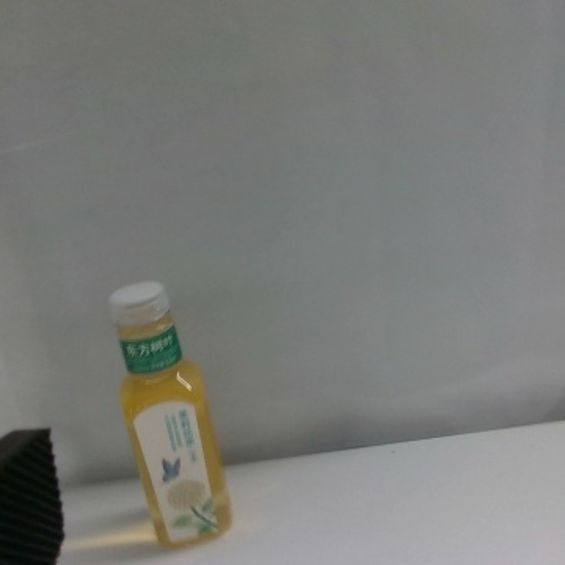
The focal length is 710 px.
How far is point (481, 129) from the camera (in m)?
0.575
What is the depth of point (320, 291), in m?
0.621
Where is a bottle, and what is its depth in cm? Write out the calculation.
Position in the image: (165, 408)
Edges: (126, 422), (206, 404)
Apparent size = √((206 - 126)² + (422 - 404)²) = 82 px
Real size ≈ 5.9 cm
Distance = focal length × real size / apparent size = 710 × 5.9 / 82 = 51.1 cm
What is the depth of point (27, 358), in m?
0.632
